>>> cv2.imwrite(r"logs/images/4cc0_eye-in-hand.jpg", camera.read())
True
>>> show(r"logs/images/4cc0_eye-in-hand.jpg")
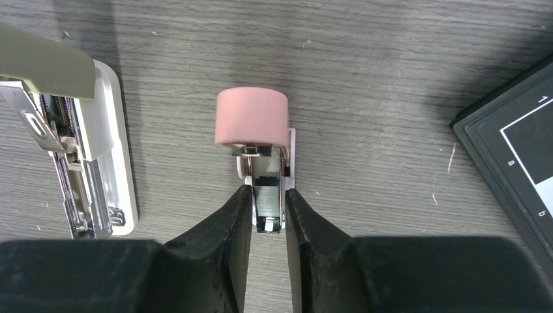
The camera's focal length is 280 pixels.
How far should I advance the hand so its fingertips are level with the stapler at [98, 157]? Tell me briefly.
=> Still 1.1 cm.
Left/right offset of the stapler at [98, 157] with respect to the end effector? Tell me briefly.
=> Best guess: 8.6 cm left.
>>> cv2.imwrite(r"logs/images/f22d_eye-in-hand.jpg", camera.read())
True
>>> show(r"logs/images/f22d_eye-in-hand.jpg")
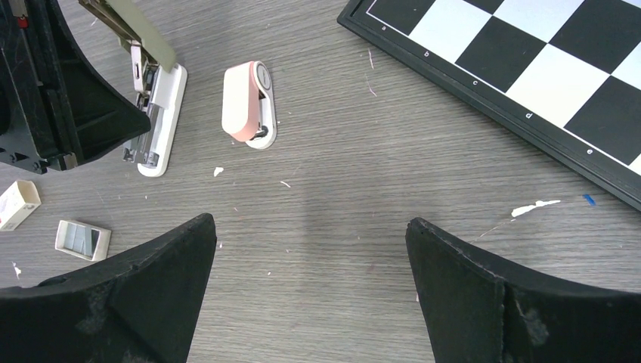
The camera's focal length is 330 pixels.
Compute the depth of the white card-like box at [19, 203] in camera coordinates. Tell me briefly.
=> 34.2 cm or so.
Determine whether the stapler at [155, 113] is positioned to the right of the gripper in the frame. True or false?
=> False
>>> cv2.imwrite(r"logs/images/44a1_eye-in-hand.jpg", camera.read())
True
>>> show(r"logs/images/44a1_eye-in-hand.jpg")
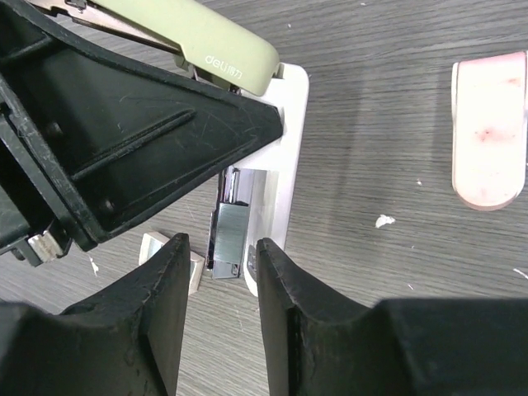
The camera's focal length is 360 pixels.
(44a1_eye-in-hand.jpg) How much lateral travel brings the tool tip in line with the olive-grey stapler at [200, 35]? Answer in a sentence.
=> I'd say 0.7 cm left.
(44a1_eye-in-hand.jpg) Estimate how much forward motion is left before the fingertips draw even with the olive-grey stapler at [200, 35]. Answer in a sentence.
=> It's 4.1 cm.
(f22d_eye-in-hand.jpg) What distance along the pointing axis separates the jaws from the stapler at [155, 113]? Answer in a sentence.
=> The stapler at [155, 113] is 14.6 cm ahead.
